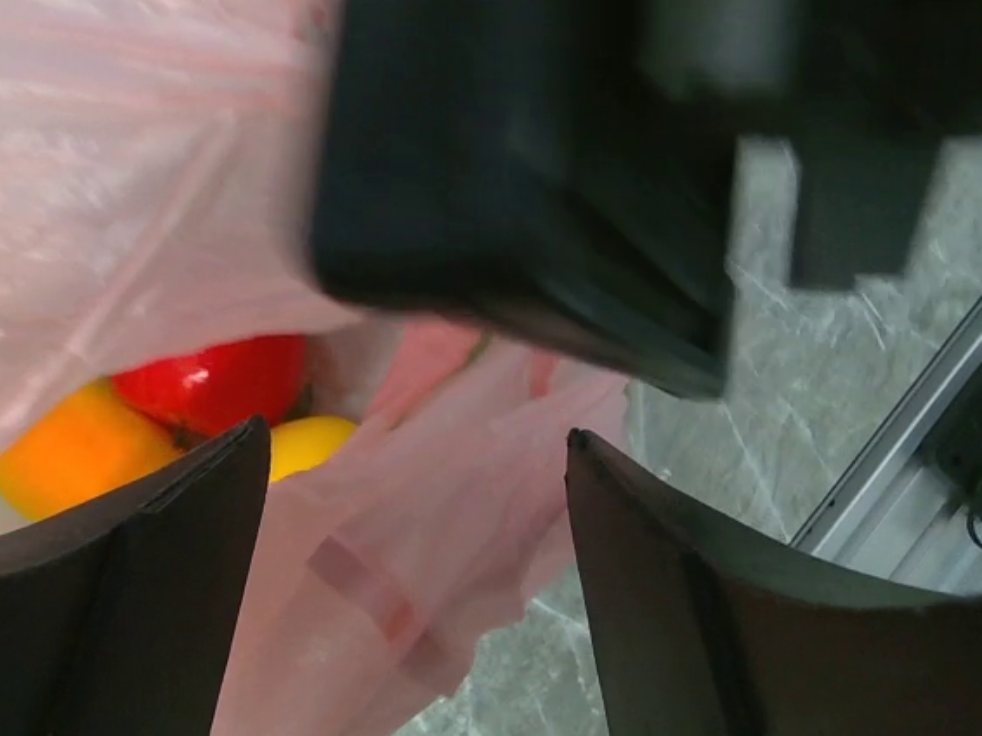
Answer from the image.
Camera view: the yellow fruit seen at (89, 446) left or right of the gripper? Left!
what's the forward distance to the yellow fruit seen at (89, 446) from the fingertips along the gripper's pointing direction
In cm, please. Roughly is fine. 6 centimetres forward.
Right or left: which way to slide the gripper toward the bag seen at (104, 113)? Left!
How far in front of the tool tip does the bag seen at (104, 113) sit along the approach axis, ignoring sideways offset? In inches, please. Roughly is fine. Approximately 2 inches.
